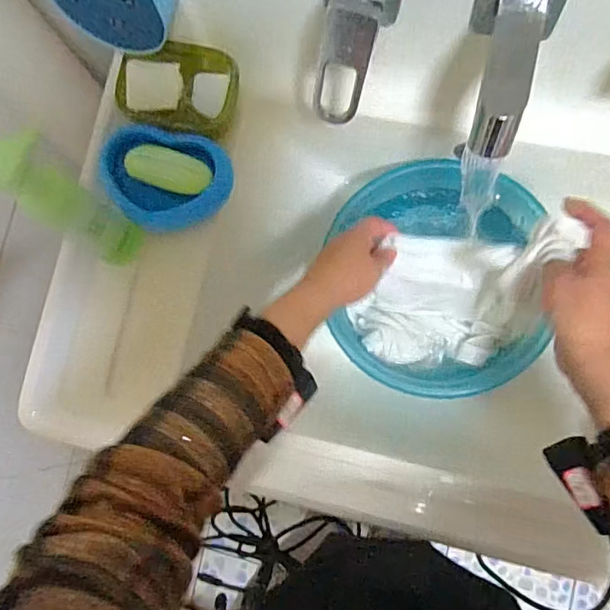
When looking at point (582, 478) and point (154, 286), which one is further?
point (154, 286)

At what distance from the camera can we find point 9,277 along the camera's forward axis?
756 mm

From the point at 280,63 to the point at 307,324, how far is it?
293 millimetres

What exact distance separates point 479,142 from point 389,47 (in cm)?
17.7

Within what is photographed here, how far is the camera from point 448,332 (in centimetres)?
56.1

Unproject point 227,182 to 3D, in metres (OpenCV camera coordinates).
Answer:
(-0.078, -0.122, 0.512)

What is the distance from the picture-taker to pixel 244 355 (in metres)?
0.332

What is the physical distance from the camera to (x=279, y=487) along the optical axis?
1.640 feet

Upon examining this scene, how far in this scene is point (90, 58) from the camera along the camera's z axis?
2.349 ft

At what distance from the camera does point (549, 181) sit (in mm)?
568

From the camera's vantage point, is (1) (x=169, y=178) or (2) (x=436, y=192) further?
(2) (x=436, y=192)

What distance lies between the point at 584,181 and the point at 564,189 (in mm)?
21

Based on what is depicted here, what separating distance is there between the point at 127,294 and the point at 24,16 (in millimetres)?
341

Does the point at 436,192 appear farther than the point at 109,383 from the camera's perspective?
Yes

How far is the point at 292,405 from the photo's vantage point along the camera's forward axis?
0.401 meters

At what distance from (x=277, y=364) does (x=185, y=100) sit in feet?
1.063

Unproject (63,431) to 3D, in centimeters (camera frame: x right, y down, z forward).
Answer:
(-24.3, 12.8, 49.0)

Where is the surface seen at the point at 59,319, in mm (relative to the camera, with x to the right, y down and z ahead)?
(-251, 17, 507)

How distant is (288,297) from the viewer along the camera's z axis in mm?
385

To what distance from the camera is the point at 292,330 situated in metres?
0.374

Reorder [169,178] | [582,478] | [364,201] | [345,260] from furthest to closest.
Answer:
[364,201] > [169,178] > [345,260] > [582,478]

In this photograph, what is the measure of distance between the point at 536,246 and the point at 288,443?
303 mm

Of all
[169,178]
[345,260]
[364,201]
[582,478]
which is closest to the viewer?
[582,478]
